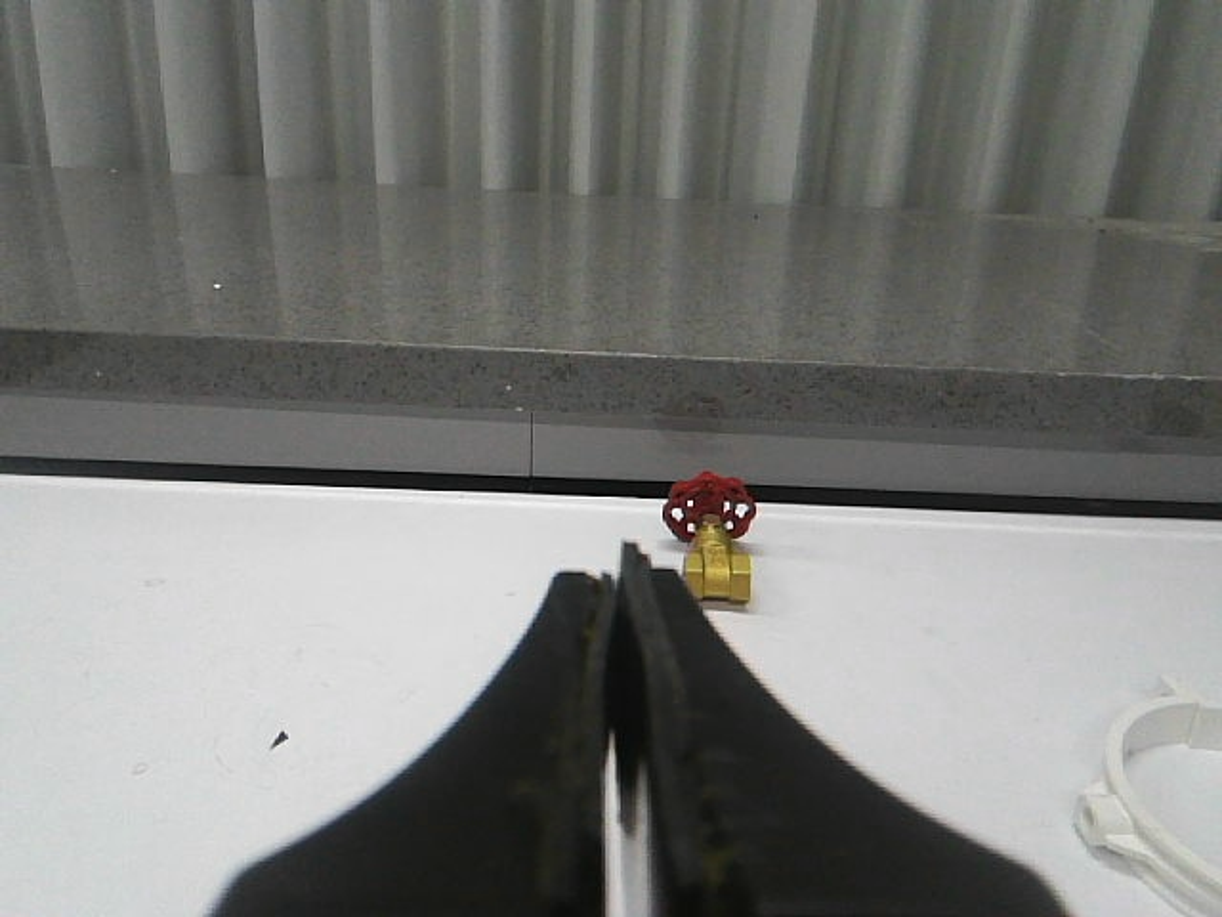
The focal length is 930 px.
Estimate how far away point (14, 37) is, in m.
1.09
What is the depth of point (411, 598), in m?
0.48
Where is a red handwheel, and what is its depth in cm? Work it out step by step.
Pixel: (711, 501)
Edge pixels: (662, 508), (754, 501)
Size in pixels = √((754 - 662)² + (508 - 501)²) = 92 px
Real size ≈ 5.2 cm
Distance = focal length × real size / size in pixels = 930 × 5.2 / 92 = 52.6 cm
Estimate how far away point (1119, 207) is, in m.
1.12
